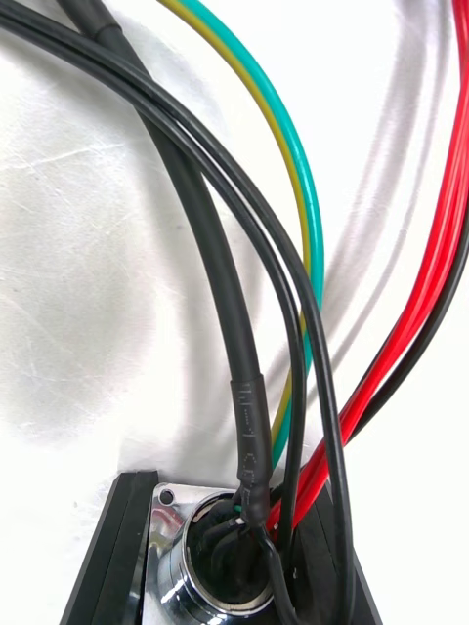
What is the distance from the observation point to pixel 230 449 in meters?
0.094

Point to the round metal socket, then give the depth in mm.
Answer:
(209,576), 79 mm

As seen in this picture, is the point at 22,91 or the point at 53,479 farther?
the point at 53,479

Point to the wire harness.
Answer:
(293, 322)

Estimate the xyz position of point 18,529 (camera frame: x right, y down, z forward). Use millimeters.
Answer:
(-56, 58, 100)

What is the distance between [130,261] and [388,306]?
57 millimetres

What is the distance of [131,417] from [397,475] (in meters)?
0.069

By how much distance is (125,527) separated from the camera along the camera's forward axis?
80mm

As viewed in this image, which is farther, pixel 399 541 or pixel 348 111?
pixel 399 541

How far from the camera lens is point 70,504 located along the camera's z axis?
9.8cm

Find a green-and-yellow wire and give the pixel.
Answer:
(297,195)

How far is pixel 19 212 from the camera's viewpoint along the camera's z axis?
75 millimetres

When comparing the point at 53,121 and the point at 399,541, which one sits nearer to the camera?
the point at 53,121

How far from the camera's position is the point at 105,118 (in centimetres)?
7.2

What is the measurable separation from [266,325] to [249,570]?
5.1cm

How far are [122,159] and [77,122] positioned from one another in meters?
0.010

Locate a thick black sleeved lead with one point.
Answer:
(201, 244)

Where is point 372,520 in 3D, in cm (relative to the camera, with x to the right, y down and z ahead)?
(3.8, 5.7, 10.3)

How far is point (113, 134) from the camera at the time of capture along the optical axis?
0.240 feet

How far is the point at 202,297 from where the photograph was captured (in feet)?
0.272

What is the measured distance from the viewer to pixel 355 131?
7.5 cm
